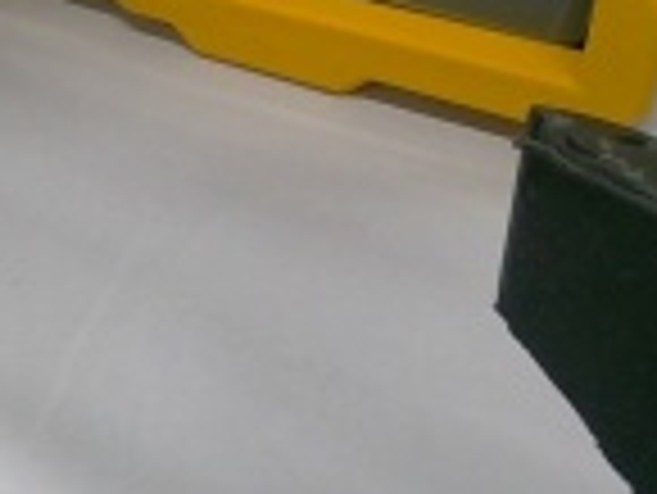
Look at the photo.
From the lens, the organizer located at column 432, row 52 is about 260mm away.
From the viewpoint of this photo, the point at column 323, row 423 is 209mm away.
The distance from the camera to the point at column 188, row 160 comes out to 264mm.
